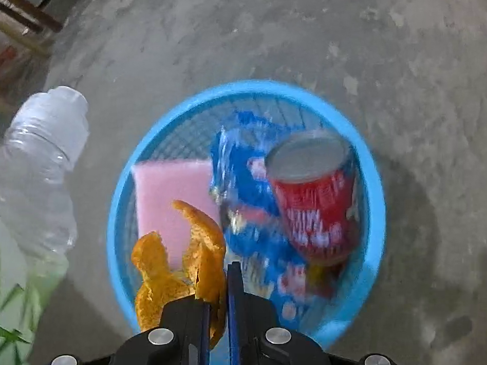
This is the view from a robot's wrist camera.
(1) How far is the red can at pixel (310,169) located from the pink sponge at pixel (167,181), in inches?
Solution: 5.6 in
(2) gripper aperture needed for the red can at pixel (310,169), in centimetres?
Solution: 5.7 cm
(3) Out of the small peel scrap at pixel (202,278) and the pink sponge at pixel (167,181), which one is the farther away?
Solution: the pink sponge
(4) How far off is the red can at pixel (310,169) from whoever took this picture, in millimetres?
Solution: 197 mm
